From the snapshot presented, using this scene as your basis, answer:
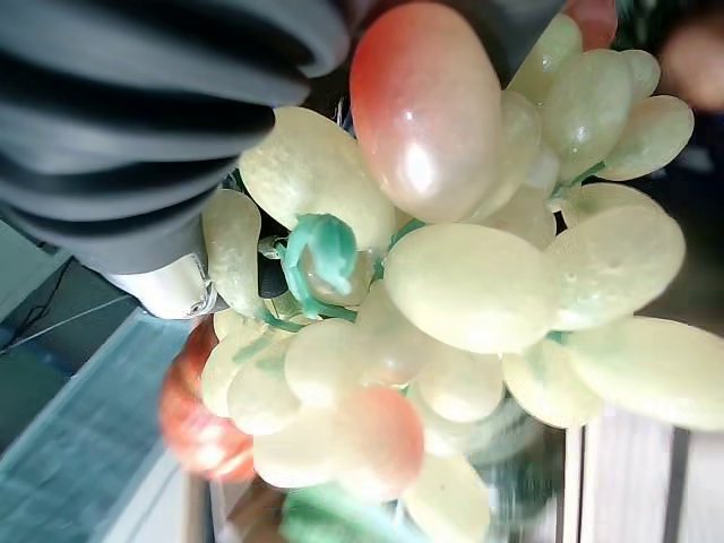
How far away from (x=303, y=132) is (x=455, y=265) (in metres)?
0.040

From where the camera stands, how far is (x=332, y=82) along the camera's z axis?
6.9cm

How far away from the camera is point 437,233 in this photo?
0.069 m

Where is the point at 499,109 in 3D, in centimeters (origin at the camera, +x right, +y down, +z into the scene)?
(2.9, -3.2, 6.5)

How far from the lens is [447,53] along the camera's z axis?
0.054m

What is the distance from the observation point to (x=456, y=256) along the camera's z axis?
66 mm

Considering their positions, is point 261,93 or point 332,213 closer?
point 261,93

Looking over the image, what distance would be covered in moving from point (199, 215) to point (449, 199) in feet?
0.152

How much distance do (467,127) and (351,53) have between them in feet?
0.076

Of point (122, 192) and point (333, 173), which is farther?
point (333, 173)

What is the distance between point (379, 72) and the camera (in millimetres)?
59

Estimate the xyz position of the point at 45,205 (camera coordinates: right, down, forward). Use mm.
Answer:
(-38, -10, 46)

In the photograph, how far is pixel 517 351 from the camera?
7.4cm

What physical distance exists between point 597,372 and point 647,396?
0.010 meters

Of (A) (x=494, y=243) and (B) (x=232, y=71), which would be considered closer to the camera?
(B) (x=232, y=71)

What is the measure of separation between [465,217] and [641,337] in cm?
4.4

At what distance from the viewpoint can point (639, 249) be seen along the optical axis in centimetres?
6.3

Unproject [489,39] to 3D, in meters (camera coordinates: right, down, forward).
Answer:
(0.023, -0.039, 0.056)

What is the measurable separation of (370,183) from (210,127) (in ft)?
0.113

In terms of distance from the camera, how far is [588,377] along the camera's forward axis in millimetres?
77

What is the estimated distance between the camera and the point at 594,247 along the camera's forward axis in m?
0.067
